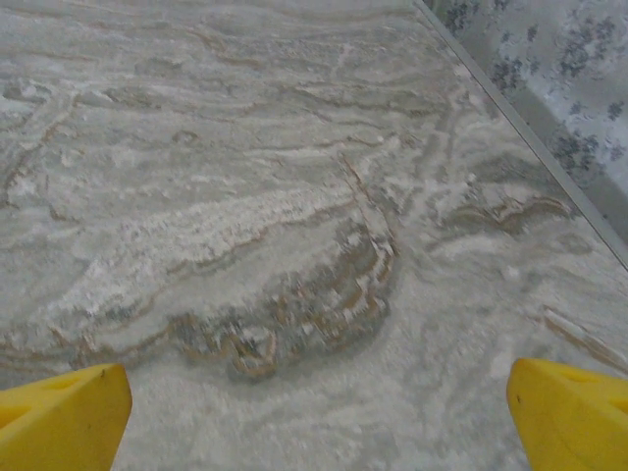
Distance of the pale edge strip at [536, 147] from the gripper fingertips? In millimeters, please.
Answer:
Close to 258 mm.
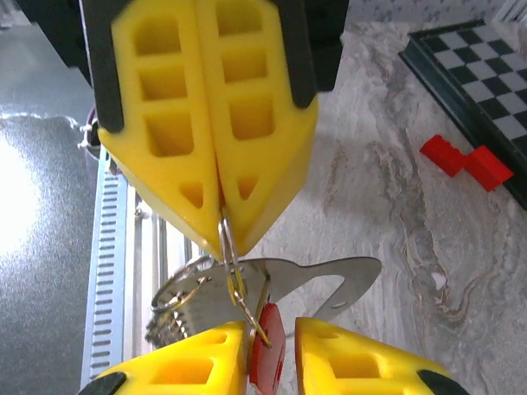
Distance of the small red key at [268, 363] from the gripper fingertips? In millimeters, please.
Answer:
Close to 16 mm.
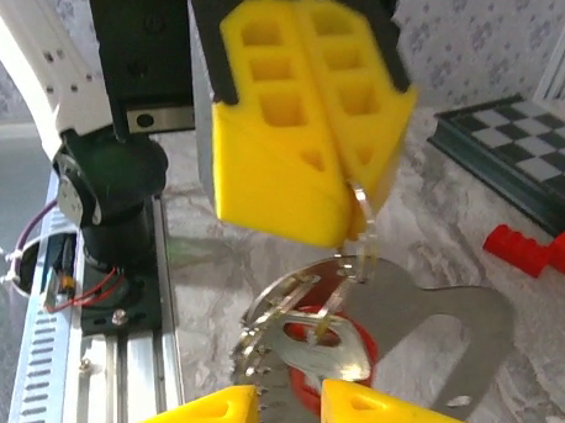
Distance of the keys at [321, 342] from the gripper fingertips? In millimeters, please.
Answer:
Close to 24 mm.
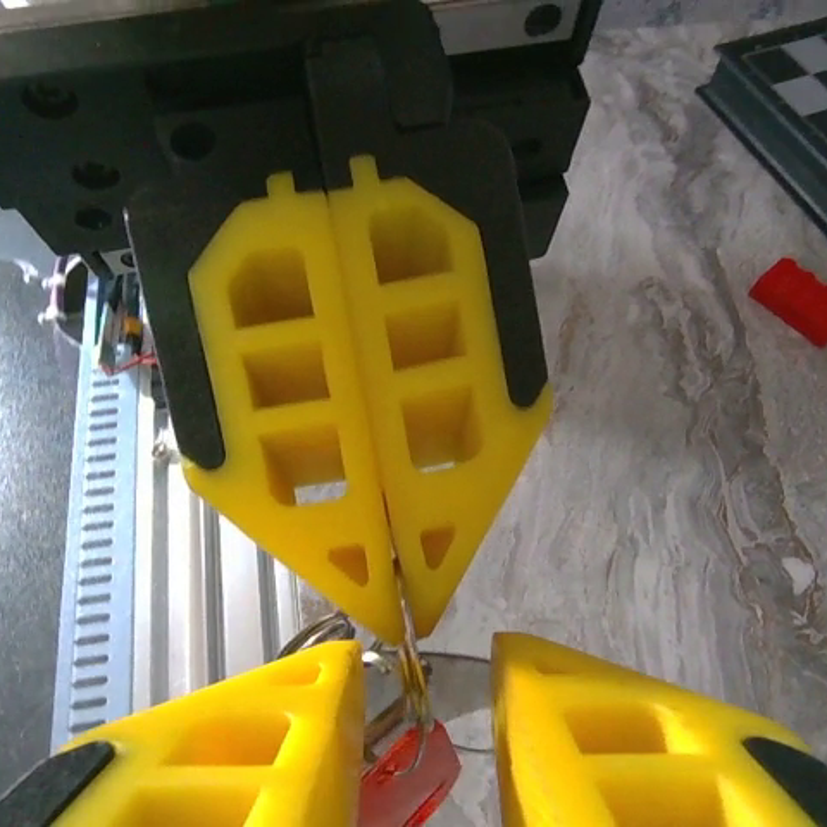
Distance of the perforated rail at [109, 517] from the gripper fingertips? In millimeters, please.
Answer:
Close to 358 mm.
